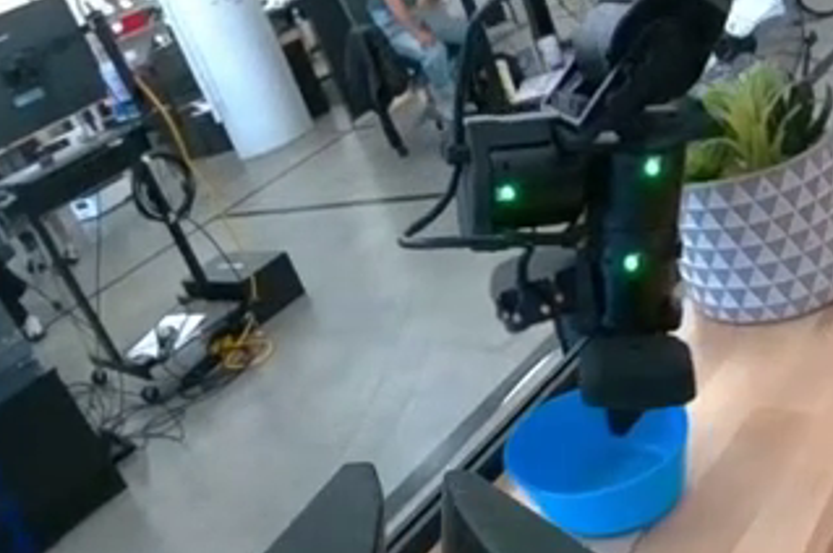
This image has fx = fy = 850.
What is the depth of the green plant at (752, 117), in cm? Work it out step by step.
Real span ≈ 7.3 cm
Edges: (739, 76), (769, 168)
Span in the image = √((769 - 739)² + (168 - 76)²) = 97 px
Distance from the camera = focal length · real span / span in the image = 850 · 7.3 / 97 = 64.0 cm
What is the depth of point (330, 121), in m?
6.532
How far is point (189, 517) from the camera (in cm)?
272.4
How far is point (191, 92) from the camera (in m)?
5.987
